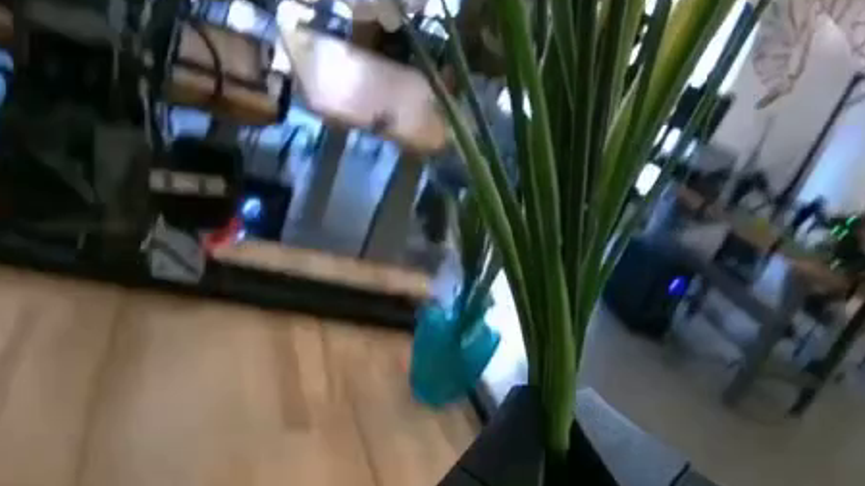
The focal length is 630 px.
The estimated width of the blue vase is 7.4 centimetres.
